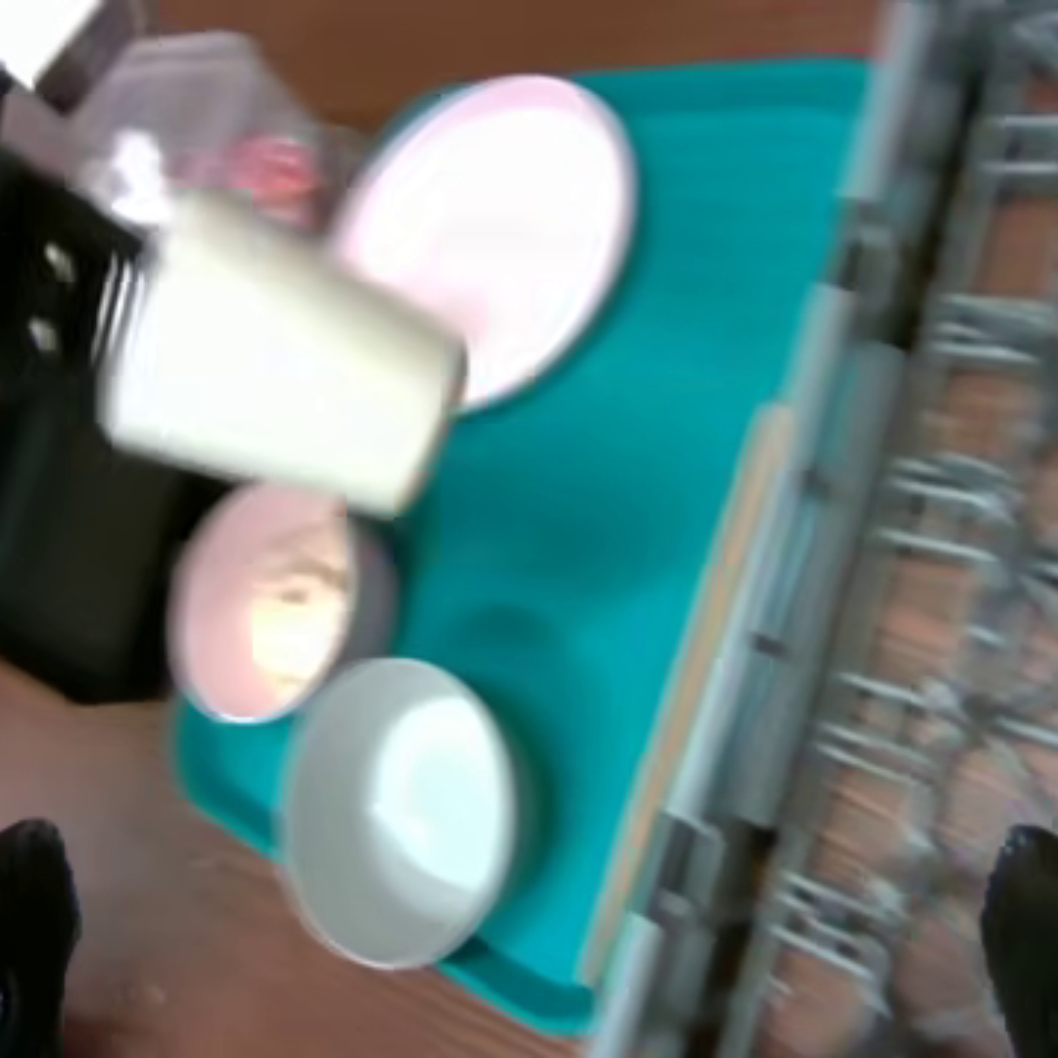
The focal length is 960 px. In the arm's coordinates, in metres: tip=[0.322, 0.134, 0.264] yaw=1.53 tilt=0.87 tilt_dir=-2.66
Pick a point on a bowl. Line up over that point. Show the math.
Bowl: pixel (401, 806)
Where the gripper would land: (938, 833)
Gap right in the picture ≈ -0.231 m
Gap up in the picture ≈ 0.009 m
Picture right, in the arm's axes = (cos(yaw), sin(yaw)) = (cos(1.53), sin(1.53)) = (0.041, 0.999)
Picture up, in the arm's axes = (-sin(yaw), cos(yaw)) = (-0.999, 0.041)
Move = gap right × picture right + gap up × picture up = -0.231 × (0.041, 0.999) + 0.009 × (-0.999, 0.041) = (-0.018, -0.230) m
Goal = tip + move = (0.322, 0.134) + (-0.018, -0.230) = (0.304, -0.096) m
Distance to move = √((-0.018)² + (-0.230)²) = 0.231 m
Lined up before the move (within 0.02 m)? 0.231 ≥ 0.02, so no
